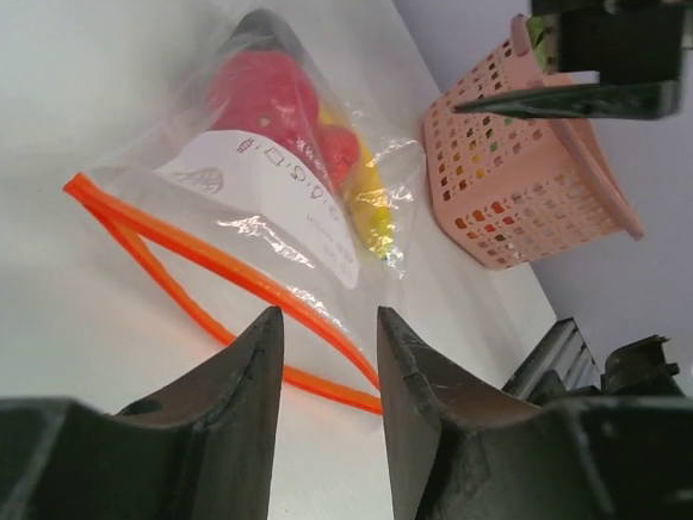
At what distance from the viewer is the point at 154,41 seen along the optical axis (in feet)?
1.07

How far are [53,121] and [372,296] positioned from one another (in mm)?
254

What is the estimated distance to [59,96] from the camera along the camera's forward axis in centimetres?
25.1

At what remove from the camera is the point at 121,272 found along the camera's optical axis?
236 millimetres

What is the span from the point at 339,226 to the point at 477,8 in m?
0.70

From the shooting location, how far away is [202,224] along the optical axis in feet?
0.68

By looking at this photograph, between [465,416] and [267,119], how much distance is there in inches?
10.15

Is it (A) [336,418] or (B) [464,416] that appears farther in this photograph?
(A) [336,418]

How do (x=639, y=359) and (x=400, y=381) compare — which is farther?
(x=639, y=359)

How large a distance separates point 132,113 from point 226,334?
150 millimetres

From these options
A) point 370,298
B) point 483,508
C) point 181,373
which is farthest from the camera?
point 370,298

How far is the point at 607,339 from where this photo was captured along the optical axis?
759mm

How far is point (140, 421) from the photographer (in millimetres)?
65

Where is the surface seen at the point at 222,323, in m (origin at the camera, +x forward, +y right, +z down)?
(0.269, -0.072, 0.037)

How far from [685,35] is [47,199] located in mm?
351

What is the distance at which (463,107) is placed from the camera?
318mm

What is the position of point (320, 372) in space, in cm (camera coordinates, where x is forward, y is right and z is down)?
(31.1, -1.8, 7.6)

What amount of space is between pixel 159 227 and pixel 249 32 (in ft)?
0.67

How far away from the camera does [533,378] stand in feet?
1.84

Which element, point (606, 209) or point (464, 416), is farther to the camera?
point (606, 209)

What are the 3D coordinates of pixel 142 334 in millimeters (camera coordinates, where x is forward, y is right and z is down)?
(231, -103, 38)

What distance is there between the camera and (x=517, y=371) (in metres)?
0.55

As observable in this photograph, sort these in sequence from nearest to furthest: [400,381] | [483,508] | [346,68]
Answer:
[483,508]
[400,381]
[346,68]
